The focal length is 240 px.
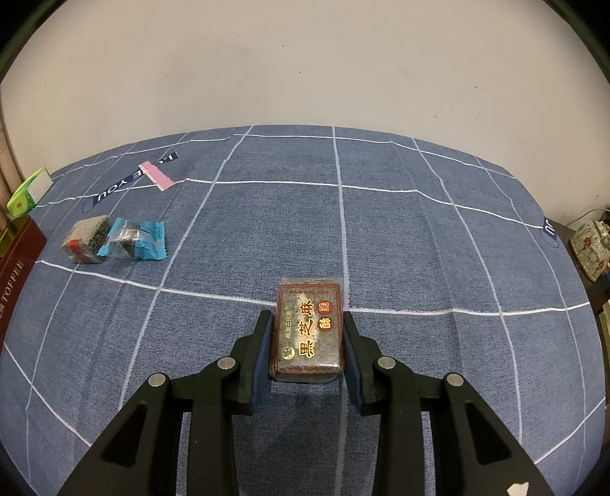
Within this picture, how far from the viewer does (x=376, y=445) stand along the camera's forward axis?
0.08 m

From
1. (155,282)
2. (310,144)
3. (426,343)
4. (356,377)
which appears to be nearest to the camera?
(356,377)

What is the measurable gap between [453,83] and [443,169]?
16.0 centimetres

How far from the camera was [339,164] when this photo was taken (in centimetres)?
24.1

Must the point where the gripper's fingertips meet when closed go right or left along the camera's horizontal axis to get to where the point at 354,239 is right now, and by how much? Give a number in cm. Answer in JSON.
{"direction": "right", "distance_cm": 3.6}

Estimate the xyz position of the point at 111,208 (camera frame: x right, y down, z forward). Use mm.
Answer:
(-226, -59, 201)

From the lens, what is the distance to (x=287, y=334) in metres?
0.10

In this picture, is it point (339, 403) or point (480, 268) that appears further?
point (480, 268)

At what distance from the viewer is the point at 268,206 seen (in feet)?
0.63

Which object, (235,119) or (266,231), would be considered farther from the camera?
(235,119)

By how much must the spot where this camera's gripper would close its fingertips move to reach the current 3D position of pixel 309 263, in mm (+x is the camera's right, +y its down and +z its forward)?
(2, -33, 27)

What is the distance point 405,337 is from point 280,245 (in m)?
0.10

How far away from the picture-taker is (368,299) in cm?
13.9

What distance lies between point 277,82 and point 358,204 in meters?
0.24

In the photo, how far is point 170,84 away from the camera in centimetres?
26.4

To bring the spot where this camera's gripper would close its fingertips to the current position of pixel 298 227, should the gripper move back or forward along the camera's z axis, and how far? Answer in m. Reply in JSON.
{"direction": "forward", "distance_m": 0.048}

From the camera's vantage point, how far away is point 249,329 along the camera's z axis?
127mm

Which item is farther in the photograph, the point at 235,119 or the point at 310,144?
the point at 235,119

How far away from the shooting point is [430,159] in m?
0.27

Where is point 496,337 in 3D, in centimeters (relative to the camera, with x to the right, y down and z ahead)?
(13.3, 5.5, 11.5)

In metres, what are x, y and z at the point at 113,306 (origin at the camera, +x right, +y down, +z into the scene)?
(-0.141, 0.035, 0.128)

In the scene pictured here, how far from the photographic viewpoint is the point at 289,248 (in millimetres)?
164

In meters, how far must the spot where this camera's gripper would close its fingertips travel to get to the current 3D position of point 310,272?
0.04

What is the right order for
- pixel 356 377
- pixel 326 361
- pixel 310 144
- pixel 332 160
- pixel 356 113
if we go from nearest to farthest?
pixel 356 377, pixel 326 361, pixel 332 160, pixel 310 144, pixel 356 113

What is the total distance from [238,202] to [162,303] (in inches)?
4.22

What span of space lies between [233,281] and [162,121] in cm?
38.0

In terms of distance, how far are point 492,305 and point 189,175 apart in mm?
315
